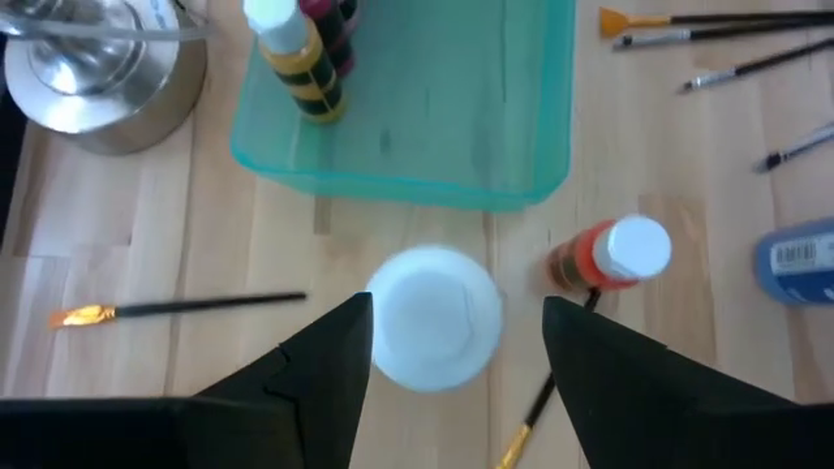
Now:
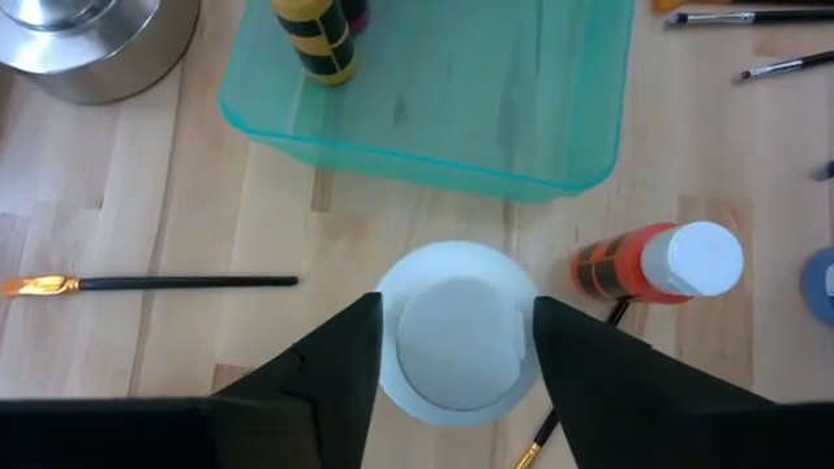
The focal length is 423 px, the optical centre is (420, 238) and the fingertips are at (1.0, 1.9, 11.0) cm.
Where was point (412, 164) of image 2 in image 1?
[398, 188]
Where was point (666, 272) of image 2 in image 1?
[610, 261]
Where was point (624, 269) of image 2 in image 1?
[582, 262]
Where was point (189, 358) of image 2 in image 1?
[215, 370]
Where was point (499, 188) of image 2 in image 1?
[476, 202]
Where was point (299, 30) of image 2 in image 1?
[294, 81]
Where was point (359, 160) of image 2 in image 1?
[351, 188]
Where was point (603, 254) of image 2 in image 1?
[567, 251]
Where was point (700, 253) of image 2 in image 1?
[635, 242]
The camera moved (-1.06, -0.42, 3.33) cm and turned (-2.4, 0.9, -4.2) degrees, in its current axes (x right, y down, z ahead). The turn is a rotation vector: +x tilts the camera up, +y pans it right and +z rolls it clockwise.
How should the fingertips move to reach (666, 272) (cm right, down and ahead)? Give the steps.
Match in image 1: (610, 261)
Lens distortion: small
With the camera's turn undone = (610, 261) rotated by (2.4, -0.9, 4.2) degrees = (600, 257)
Parallax in x = 600 - 666 = -66 px
Pixels from centre = 600 - 420 = 180 px
Depth = (focal length * move right - pixels from centre * move ahead) / parallax = (423 * (-1.06) - 180 * 3.33) / (-66) = (-448.38 - 599.4) / (-66) = -1047.78 / (-66) = 15.9 cm
Right of the camera = (x - centre x) * depth / focal length = (666 - 420) * 15.9 / 423 = 9.2 cm
Down from the camera = (y - centre y) * depth / focal length = (272 - 238) * 15.9 / 423 = 1.3 cm
From the fingertips = (right, down, depth) - fingertips = (9.2, 1.3, 15.9) - (1.0, 1.9, 11.0) = (8.2, -0.6, 4.9) cm
Is that point where the fingertips would close? no
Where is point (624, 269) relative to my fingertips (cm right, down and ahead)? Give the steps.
Match in image 1: (582, 262)
Lens distortion: small
With the camera's turn undone = (582, 262) rotated by (2.4, -0.9, 4.2) degrees = (573, 256)
Parallax in x = 573 - 624 = -51 px
Pixels from centre = 573 - 420 = 153 px
Depth = (focal length * move right - pixels from centre * move ahead) / parallax = (423 * (-1.06) - 153 * 3.33) / (-51) = (-448.38 - 509.49) / (-51) = -957.87 / (-51) = 18.8 cm
Right of the camera = (x - centre x) * depth / focal length = (624 - 420) * 18.8 / 423 = 9.1 cm
Down from the camera = (y - centre y) * depth / focal length = (269 - 238) * 18.8 / 423 = 1.4 cm
From the fingertips = (right, down, depth) - fingertips = (9.1, 1.4, 18.8) - (1.0, 1.9, 11.0) = (8.1, -0.5, 7.8) cm
Is that point where the fingertips would close? no
